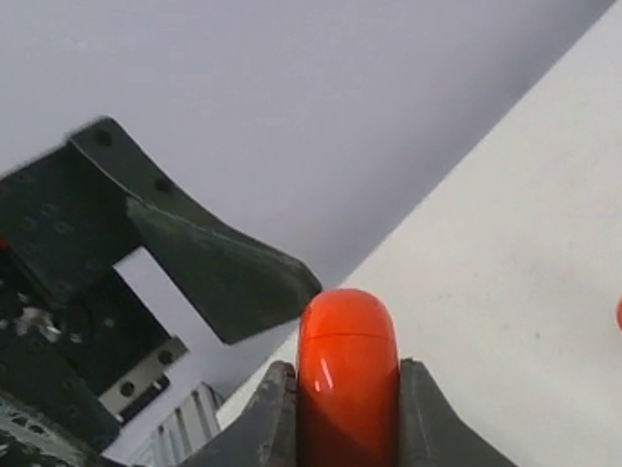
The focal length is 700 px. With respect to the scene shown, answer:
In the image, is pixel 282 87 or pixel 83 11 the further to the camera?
pixel 282 87

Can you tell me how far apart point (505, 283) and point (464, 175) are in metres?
0.20

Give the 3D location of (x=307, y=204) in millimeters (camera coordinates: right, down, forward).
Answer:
(-3, -32, 828)

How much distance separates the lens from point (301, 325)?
14.5cm

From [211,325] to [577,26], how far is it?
2.466 feet

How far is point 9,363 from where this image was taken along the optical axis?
0.805ft

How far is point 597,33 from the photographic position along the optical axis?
754 mm

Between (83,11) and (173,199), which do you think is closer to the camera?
(173,199)

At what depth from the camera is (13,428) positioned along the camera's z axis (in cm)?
18.0

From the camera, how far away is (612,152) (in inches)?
23.24

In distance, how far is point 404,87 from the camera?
2.697 ft

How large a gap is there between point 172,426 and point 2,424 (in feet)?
2.15

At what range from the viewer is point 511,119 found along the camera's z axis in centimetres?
75.6

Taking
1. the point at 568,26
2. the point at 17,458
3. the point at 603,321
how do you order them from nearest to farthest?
the point at 17,458, the point at 603,321, the point at 568,26

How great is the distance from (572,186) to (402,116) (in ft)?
0.91

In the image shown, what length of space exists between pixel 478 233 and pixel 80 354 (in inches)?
18.09

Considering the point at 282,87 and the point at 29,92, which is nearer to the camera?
the point at 29,92

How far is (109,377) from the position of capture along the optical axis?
0.867ft

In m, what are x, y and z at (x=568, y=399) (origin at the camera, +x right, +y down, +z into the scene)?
(0.169, 0.108, 0.441)

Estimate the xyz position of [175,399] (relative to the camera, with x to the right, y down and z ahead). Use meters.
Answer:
(-0.160, 0.198, 0.832)

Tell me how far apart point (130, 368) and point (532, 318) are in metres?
0.34

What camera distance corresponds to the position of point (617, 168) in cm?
57.1

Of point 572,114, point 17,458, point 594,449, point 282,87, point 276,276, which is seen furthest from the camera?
point 282,87
